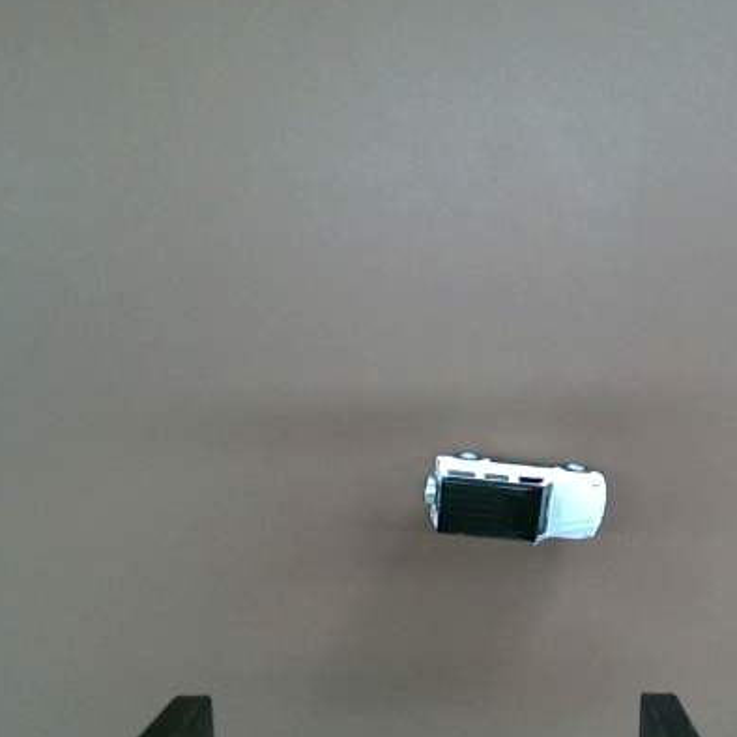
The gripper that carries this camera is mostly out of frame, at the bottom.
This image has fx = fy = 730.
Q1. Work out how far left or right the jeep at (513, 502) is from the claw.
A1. right: 1.5 inches

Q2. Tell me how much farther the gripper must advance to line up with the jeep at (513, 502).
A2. approx. 13.2 inches

